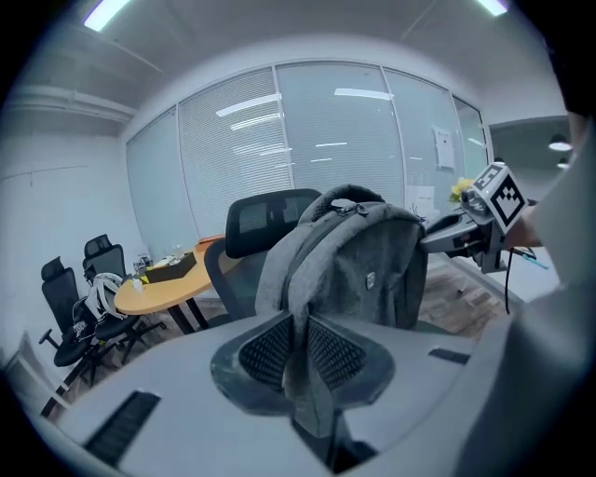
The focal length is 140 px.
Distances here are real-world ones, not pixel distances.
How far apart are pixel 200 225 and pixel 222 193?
0.45 meters

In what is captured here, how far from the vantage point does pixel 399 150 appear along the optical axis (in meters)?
1.05

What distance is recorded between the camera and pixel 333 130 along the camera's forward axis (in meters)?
1.04

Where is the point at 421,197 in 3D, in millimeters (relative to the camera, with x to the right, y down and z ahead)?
(743, -250, 667)

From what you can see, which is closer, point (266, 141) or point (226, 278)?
point (226, 278)

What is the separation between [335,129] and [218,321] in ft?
7.07

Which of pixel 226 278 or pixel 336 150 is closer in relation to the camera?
pixel 226 278

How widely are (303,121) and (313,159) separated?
366 mm

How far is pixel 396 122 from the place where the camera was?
3.167ft

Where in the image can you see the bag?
(358, 265)

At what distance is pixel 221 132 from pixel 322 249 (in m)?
1.58

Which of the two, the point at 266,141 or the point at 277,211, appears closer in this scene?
the point at 277,211

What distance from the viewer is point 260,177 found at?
3.904 feet

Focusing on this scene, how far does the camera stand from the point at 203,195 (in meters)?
1.24

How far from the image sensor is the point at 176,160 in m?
1.12

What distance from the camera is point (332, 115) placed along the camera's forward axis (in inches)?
39.05

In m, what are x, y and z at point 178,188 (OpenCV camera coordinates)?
(-1.298, -0.555, 1.213)

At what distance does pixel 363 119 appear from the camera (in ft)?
3.24
